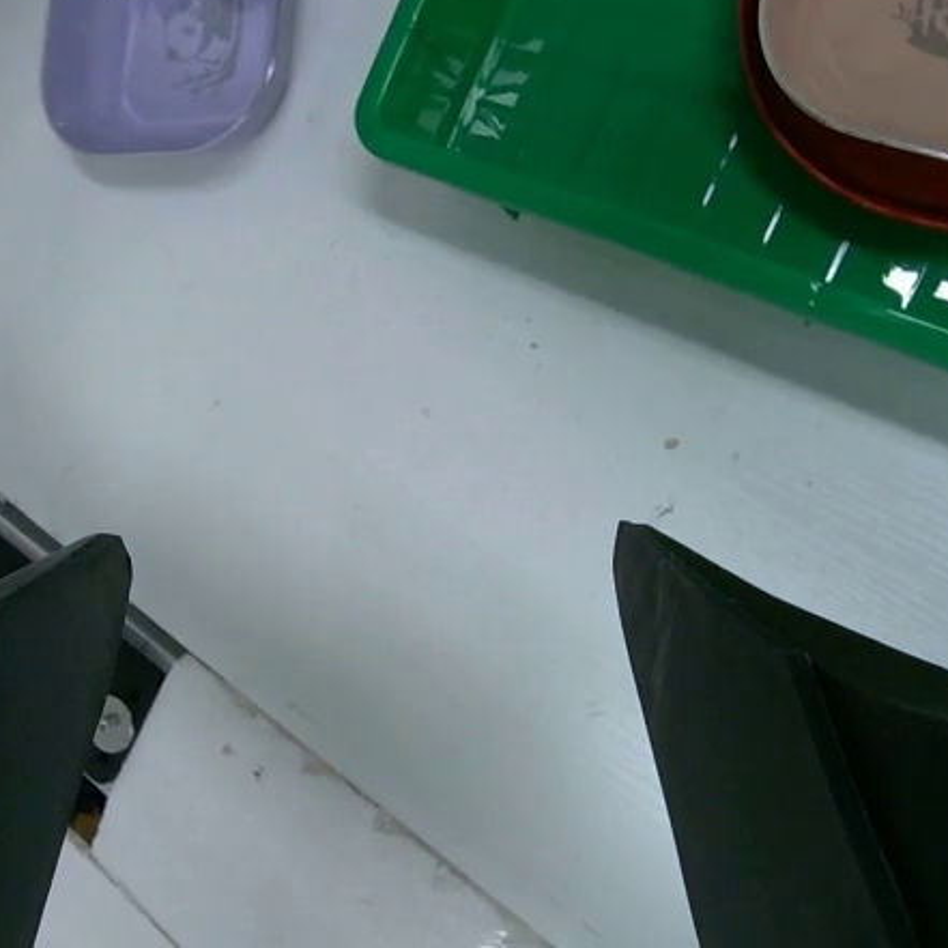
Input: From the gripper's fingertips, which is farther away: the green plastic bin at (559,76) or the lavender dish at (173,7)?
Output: the lavender dish
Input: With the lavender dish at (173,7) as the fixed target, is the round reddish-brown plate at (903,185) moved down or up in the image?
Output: up
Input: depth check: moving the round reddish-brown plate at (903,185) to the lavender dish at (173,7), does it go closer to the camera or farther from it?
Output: farther
